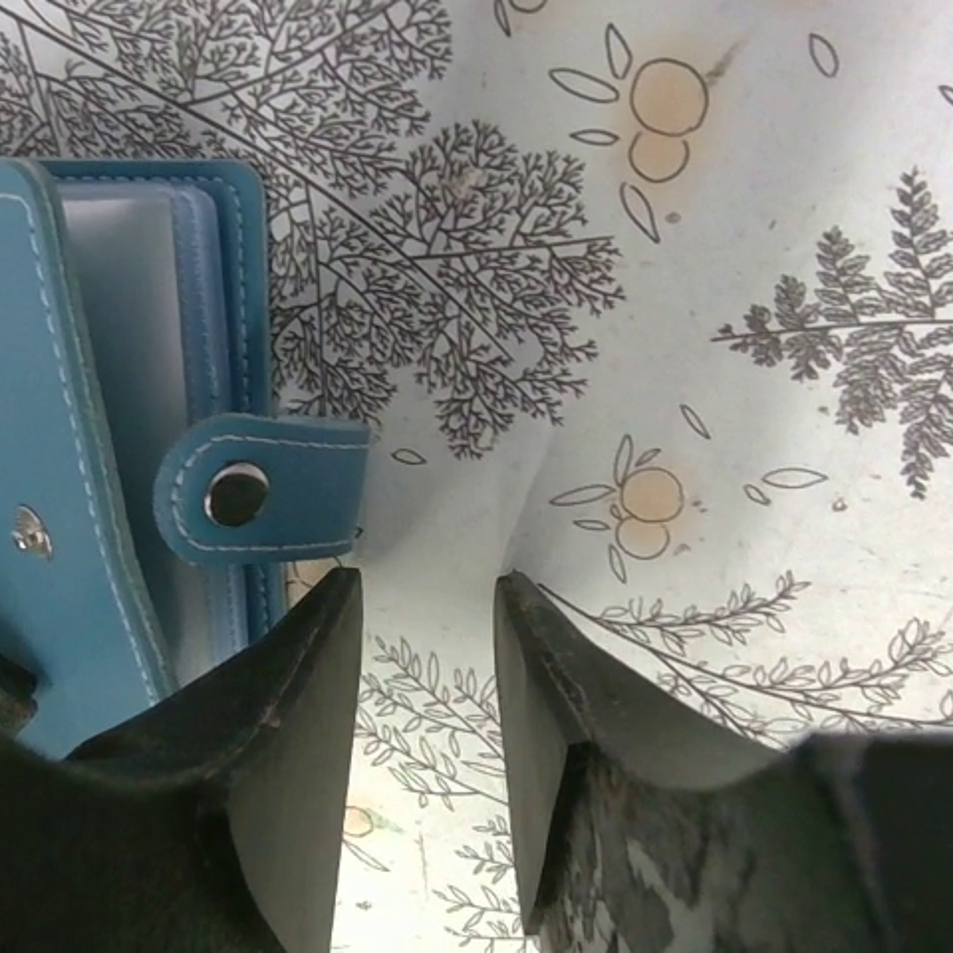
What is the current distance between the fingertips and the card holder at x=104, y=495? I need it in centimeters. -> 5.9
